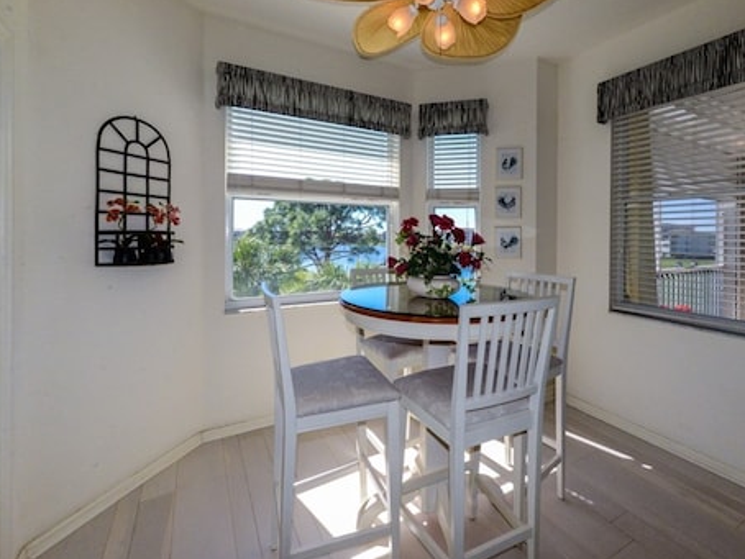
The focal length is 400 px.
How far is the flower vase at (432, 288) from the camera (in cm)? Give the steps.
Opposite edges: (407, 286), (459, 286)
True span ≈ 25.3 cm
Span in pixels = 459 - 407 = 52 px
Distance from the camera = focal length * true span / span in pixels = 400 * 25.3 / 52 = 194.6 cm
